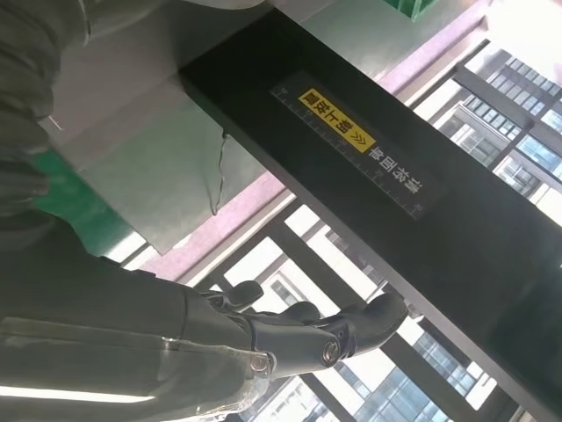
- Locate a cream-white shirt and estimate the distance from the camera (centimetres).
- Cream-white shirt not visible
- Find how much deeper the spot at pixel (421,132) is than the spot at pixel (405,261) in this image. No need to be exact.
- 5 cm
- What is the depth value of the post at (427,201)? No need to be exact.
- 34 cm
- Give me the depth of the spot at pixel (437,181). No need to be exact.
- 34 cm
